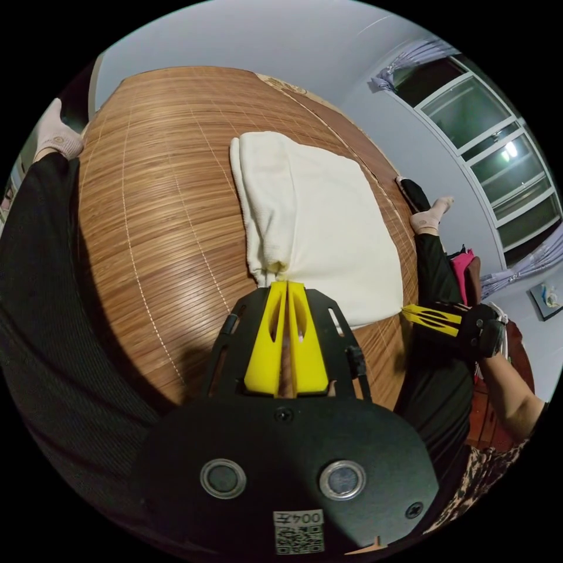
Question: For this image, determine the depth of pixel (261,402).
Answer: 5 cm

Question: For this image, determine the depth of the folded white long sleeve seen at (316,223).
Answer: 23 cm

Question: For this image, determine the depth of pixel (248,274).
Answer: 18 cm

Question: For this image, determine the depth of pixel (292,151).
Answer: 25 cm

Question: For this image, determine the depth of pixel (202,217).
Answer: 17 cm

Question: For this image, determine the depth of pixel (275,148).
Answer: 23 cm

